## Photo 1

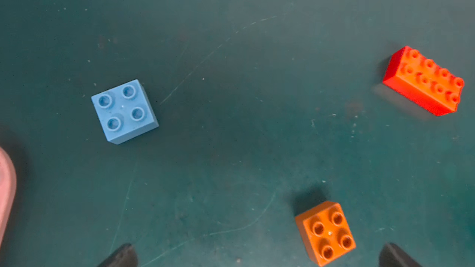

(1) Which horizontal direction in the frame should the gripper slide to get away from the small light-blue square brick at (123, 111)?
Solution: right
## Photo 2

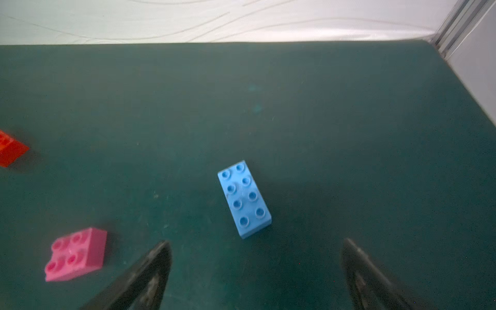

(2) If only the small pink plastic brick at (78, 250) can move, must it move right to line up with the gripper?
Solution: yes
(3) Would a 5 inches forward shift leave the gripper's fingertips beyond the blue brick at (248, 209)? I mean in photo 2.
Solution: yes
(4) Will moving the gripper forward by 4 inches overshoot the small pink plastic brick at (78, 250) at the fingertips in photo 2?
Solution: yes
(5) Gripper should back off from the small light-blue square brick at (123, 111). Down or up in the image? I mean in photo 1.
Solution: down
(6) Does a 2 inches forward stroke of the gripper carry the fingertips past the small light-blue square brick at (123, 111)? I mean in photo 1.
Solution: no
